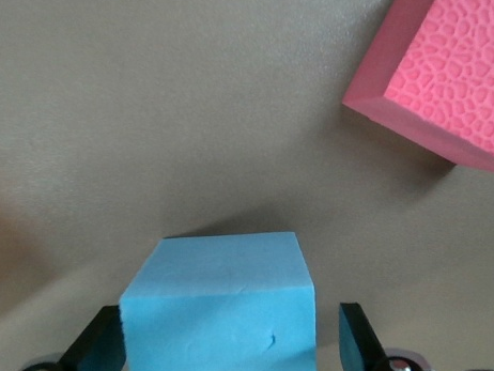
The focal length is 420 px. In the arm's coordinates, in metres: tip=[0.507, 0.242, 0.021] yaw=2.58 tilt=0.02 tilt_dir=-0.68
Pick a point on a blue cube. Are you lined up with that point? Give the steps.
Blue cube: at (218, 325)
Where the gripper would land: (231, 315)
Offset right in the image ≈ -0.001 m
Offset up in the image ≈ 0.013 m (as if seen from straight overhead; perspective puts the point's pixel below the landing spot)
Image right, in the arm's axes = (cos(yaw), sin(yaw)) = (cos(2.58), sin(2.58)) = (-0.846, 0.533)
Image up, in the arm's axes = (-sin(yaw), cos(yaw)) = (-0.533, -0.846)
Move = offset right · image right + offset up · image up = -0.001 · (-0.846, 0.533) + 0.013 · (-0.533, -0.846) = (-0.006, -0.012) m
Target = tip + move = (0.507, 0.242) + (-0.006, -0.012) = (0.501, 0.230) m
Length of the move = √((-0.006)² + (-0.012)²) = 0.013 m
Lined up (within 0.02 m)? 0.013 < 0.02, so yes
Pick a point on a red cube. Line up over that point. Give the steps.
Red cube: at (481, 46)
Where the gripper would land: (231, 315)
Offset right in the image ≈ 0.076 m
Offset up in the image ≈ 0.097 m
Image right, in the arm's axes = (cos(yaw), sin(yaw)) = (cos(2.58), sin(2.58)) = (-0.846, 0.533)
Image up, in the arm's axes = (-sin(yaw), cos(yaw)) = (-0.533, -0.846)
Move = offset right · image right + offset up · image up = 0.076 · (-0.846, 0.533) + 0.097 · (-0.533, -0.846) = (-0.116, -0.042) m
Target = tip + move = (0.507, 0.242) + (-0.116, -0.042) = (0.391, 0.200) m
Length of the move = √((-0.116)² + (-0.042)²) = 0.123 m
Lined up already (within 0.02 m)? 0.123 ≥ 0.02, so no
